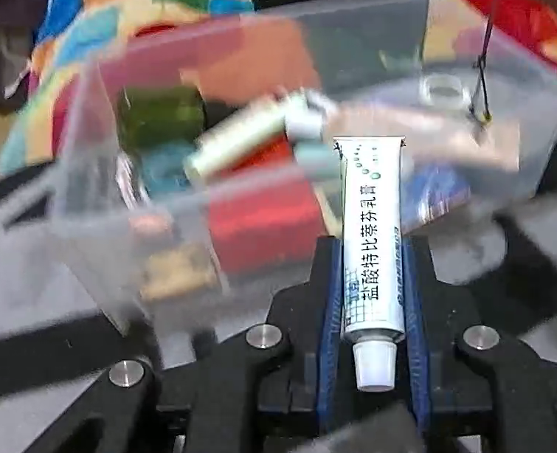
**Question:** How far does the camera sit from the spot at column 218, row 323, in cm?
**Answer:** 21.5 cm

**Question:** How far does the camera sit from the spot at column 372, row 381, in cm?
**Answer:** 10.8 cm

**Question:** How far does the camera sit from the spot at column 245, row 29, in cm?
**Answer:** 27.8 cm

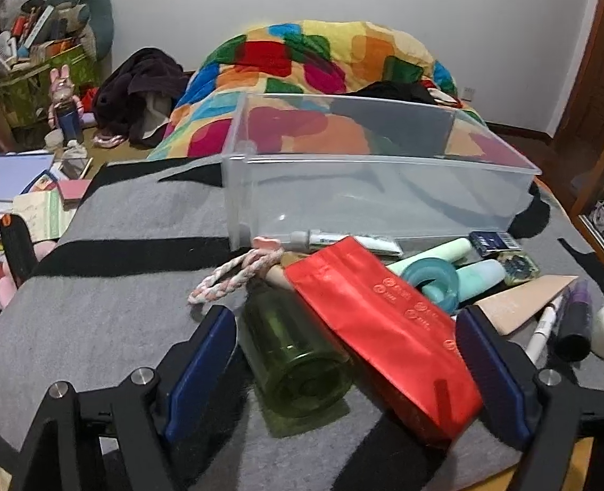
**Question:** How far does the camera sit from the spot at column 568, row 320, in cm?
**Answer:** 16.8 cm

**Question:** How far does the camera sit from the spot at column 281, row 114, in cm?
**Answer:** 32.5 cm

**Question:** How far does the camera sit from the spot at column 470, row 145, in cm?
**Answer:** 32.1 cm

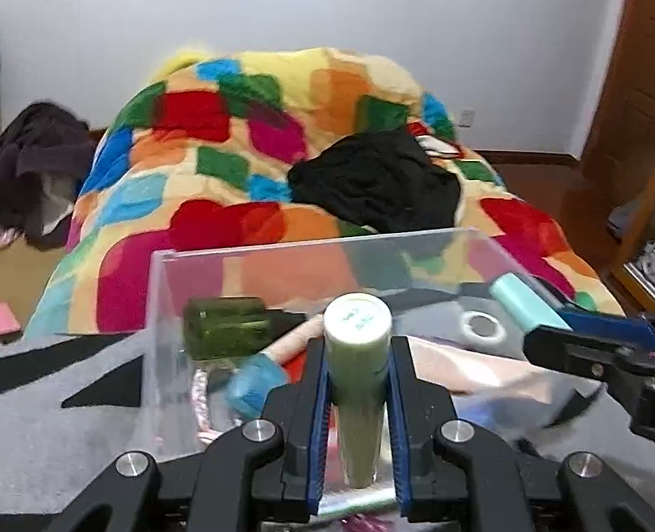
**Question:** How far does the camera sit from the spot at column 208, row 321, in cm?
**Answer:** 25.5 cm

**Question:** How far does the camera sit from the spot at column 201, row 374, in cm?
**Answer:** 25.6 cm

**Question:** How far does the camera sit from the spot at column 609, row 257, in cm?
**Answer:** 149.5 cm

